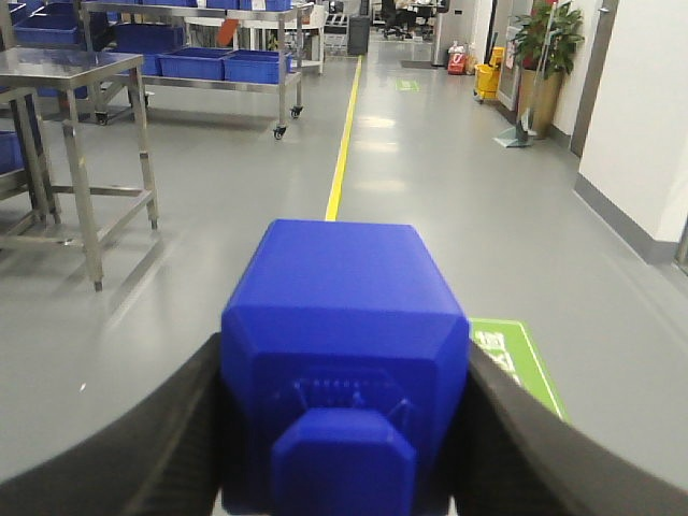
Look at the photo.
Prompt: Compare the surface at (170,260) with the bright-blue block @ (344,313): which one is closer to the camera? Reply in plain English.
Response: The bright-blue block @ (344,313), I think.

Prompt: How far off is the surface at (620,441) from whoever took this picture? Reply in plain English.
Response: About 4.8 feet from the camera.

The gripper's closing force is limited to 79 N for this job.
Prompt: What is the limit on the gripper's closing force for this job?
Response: 79 N

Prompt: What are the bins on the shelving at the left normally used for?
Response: They are normally used for storing and organising items.

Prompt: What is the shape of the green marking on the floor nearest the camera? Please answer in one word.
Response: Rectangular

Prompt: Estimate how far the bright-blue block @ (344,313) lies from the surface at (130,212) in the physical scene. Reply in plain English.
Response: It's about 7.6 feet.

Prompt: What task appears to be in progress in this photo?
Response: A gripper appears to be holding or carrying an object in an indoor work area.

